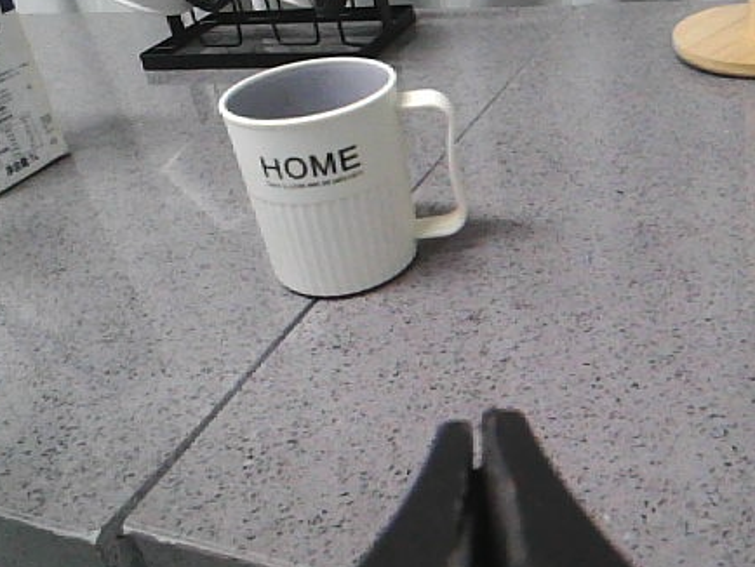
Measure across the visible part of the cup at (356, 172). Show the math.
Actual size ≈ 11.6 cm
Opposite edges: (319, 60), (392, 279)
Apparent size = √((392 − 319)² + (279 − 60)²) = 231 px
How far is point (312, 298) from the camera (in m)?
0.426
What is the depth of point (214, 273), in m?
0.458
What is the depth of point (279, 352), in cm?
39.2
